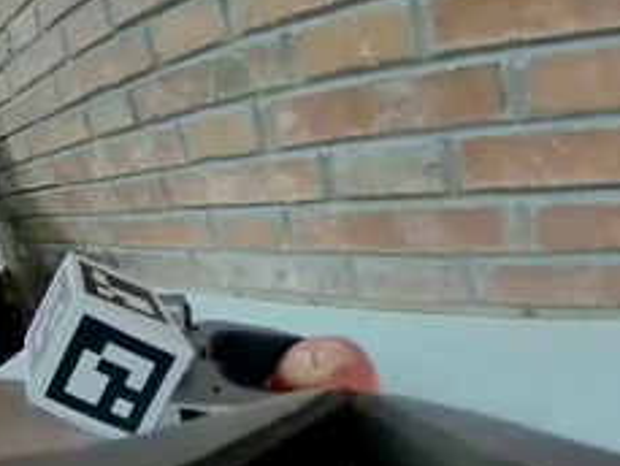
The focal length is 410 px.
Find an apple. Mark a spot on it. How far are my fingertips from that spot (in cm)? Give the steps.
Where the fingertips would meet: at (347, 390), depth ≈ 10.7 cm
Apple: at (318, 364), depth ≈ 27.5 cm
Ahead = object depth - fingertip depth = 27.5 - 10.7 = 16.8 cm
Right of the fingertips ≈ -3.1 cm
Down from the fingertips ≈ 6.4 cm
Total distance = √(ahead² + right² + down²) = √(16.8² + (-3.1)² + 6.4²) = 18.2 cm
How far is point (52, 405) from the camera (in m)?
0.162
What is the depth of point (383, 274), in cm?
41.5
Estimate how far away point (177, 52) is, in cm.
40.0
